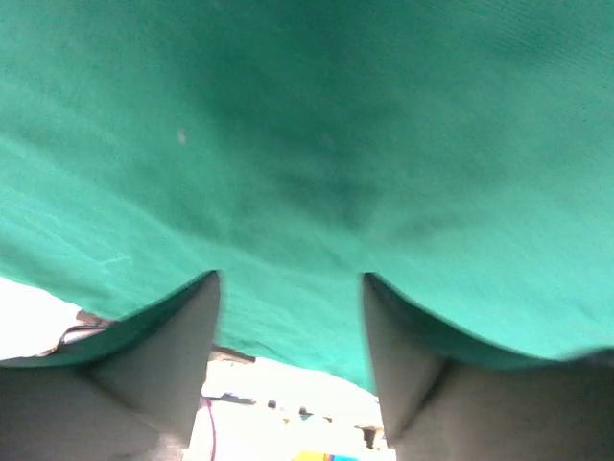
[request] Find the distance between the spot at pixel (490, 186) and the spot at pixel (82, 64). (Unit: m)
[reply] 0.116 m
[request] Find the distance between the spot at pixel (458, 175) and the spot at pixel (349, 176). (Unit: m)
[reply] 0.031 m
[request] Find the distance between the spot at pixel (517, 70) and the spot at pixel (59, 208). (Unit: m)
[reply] 0.188 m
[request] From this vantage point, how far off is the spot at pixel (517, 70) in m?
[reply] 0.077 m
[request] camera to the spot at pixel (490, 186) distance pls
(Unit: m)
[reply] 0.109 m
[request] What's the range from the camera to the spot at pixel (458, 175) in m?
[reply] 0.108 m
